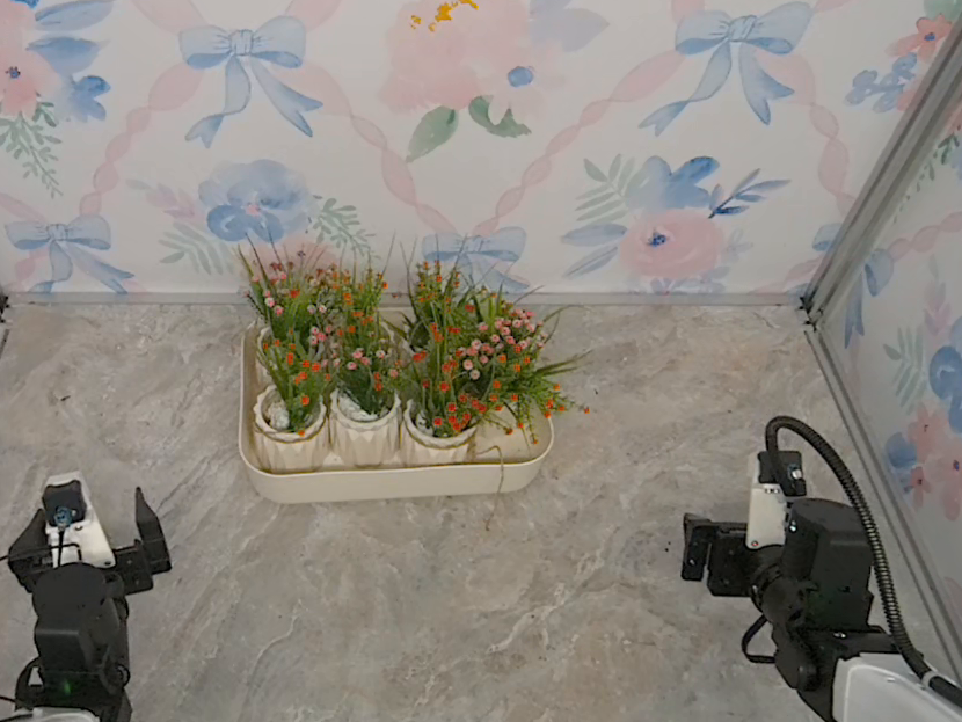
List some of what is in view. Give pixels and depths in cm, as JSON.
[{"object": "pink gypsophila pot", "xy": [367, 405], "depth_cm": 103.1}, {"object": "pink gypsophila in white pot", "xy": [289, 297], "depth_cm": 100.1}]
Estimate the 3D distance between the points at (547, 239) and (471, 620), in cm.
55.0
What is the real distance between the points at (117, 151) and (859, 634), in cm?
93.9
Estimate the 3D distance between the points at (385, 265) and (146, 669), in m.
0.543
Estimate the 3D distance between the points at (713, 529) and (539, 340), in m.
0.279
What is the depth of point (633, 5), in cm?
94.9
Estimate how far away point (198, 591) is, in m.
0.958
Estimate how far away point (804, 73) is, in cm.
100.6
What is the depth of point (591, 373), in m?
1.159
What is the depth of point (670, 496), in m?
1.038
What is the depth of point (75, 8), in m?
0.948
